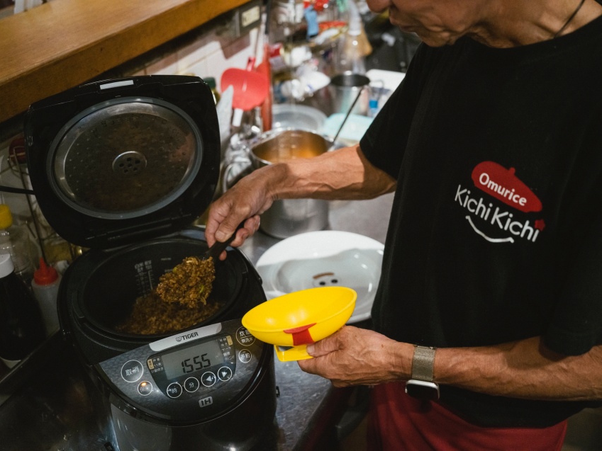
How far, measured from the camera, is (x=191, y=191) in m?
1.04

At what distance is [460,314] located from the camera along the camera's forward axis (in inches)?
36.3

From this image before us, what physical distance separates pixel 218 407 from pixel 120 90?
1.74 ft

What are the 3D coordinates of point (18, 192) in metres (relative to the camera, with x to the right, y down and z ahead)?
(-0.49, -0.06, 0.92)

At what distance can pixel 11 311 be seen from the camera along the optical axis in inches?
40.1

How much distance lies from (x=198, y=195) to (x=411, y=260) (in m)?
0.44

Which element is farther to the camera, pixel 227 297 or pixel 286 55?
pixel 286 55

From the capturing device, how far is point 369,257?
141 cm

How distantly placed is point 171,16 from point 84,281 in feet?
2.38

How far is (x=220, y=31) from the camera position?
1.74m

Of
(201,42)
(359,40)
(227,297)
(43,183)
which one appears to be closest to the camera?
(43,183)

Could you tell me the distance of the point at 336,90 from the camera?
2.15 m

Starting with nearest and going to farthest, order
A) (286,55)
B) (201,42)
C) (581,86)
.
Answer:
(581,86) < (201,42) < (286,55)

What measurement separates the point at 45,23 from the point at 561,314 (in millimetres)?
1165

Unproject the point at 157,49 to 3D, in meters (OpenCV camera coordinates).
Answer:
(-0.40, -0.50, 1.48)

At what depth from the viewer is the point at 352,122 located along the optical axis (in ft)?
6.84

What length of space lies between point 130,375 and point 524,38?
2.47ft

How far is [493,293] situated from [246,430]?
469 millimetres

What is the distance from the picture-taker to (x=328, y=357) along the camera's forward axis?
0.91 metres

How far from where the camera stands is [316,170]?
1.20 metres

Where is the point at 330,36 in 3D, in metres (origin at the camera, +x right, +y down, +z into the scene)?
(0.13, -0.81, 2.25)

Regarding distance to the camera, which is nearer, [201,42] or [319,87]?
[201,42]

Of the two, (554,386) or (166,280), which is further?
(166,280)
